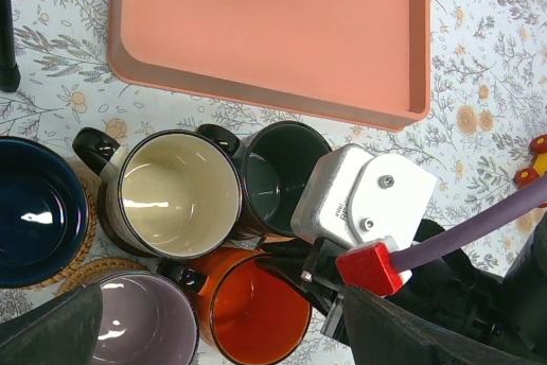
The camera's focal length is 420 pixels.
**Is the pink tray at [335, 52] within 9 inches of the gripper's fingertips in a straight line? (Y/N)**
N

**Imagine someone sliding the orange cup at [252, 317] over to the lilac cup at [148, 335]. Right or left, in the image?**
left

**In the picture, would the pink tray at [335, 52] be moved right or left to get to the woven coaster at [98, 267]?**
left

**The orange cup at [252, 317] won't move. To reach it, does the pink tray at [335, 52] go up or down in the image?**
down

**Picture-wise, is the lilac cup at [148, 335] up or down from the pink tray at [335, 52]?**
down

